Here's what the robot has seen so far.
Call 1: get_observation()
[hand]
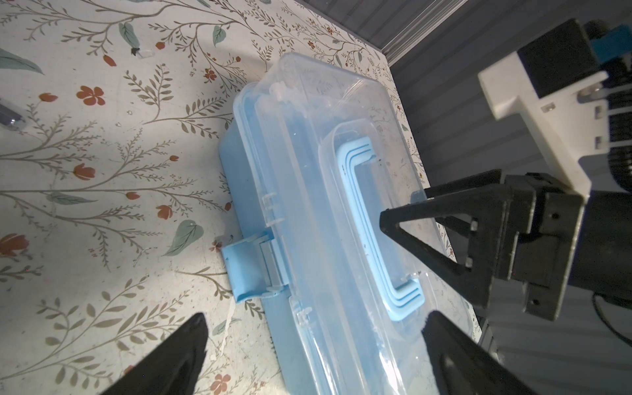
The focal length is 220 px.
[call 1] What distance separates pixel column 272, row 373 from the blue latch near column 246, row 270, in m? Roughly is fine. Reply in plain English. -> I'd say 0.10 meters.
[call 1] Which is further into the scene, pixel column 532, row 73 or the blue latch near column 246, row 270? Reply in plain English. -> I think the blue latch near column 246, row 270.
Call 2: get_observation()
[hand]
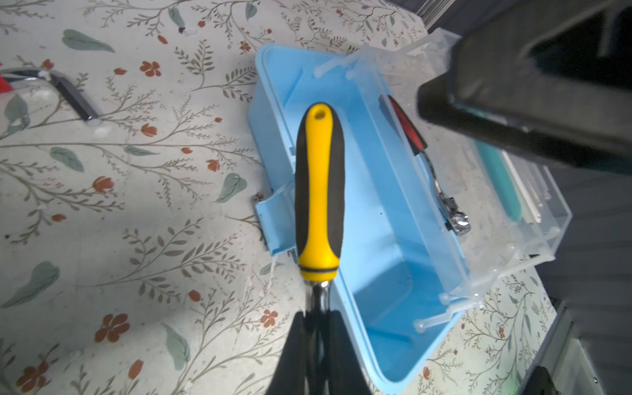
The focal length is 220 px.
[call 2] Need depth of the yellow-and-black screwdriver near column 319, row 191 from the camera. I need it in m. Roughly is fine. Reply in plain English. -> Looks like 0.09 meters.
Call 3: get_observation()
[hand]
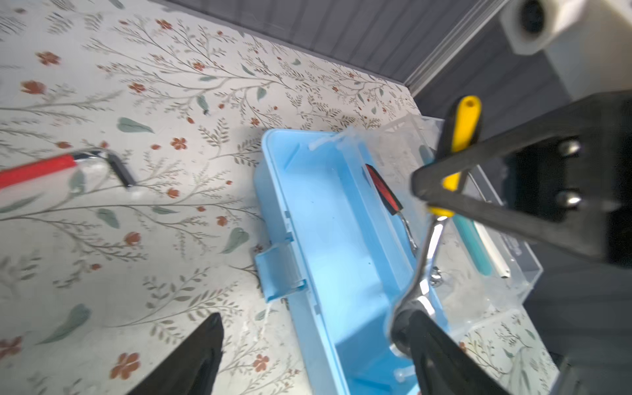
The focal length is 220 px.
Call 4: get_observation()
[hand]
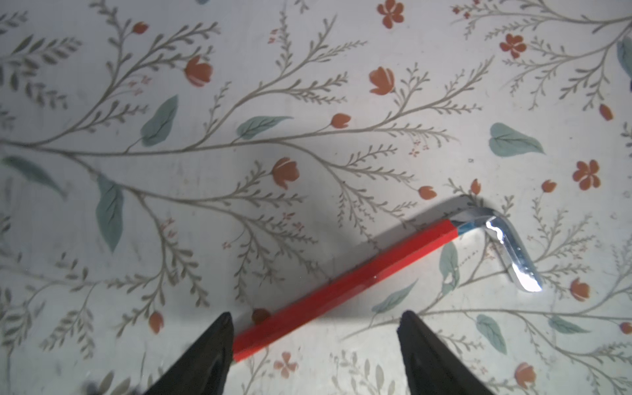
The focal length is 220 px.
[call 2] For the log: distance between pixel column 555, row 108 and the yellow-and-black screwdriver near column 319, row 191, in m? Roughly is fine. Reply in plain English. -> The distance is about 0.07 meters.
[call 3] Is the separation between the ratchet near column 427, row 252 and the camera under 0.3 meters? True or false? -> True
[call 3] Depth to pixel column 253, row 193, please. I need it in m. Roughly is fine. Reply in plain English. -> Approximately 0.28 meters.
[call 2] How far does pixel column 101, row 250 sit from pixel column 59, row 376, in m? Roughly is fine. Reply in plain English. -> Somewhere around 0.07 meters.
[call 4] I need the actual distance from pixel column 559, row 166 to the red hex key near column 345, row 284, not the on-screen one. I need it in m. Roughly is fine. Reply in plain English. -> Close to 0.14 meters.
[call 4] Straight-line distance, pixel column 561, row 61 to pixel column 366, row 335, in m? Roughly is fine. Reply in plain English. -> About 0.19 meters apart.
